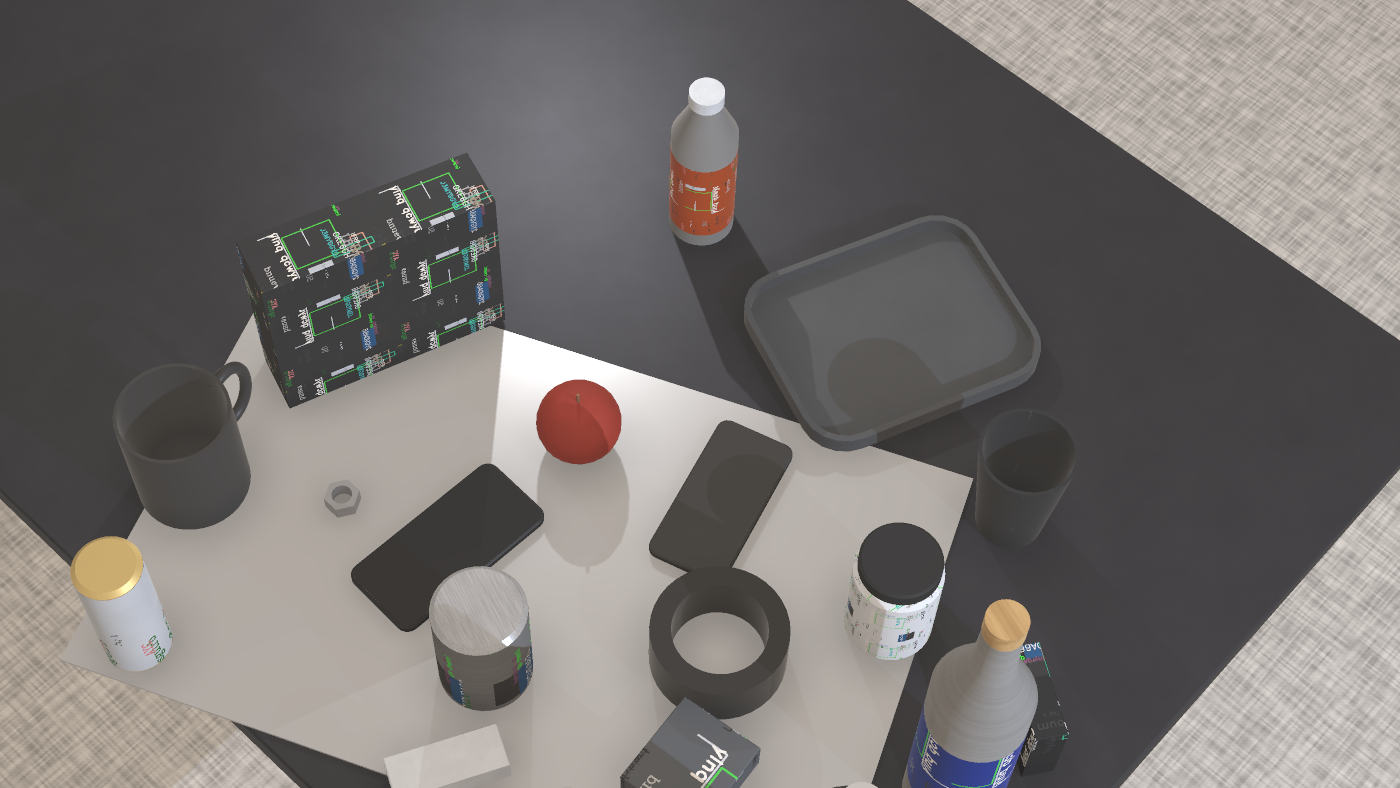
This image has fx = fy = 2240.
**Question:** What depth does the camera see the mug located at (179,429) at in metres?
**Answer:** 1.85

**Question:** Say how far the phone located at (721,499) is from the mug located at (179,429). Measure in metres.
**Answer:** 0.45

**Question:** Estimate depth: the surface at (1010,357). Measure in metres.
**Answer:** 1.93

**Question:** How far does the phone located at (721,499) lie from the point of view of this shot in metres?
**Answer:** 1.84

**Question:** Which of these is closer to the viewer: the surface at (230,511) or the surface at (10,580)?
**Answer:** surface at (230,511)

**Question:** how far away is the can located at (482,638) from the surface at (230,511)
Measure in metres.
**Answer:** 0.29

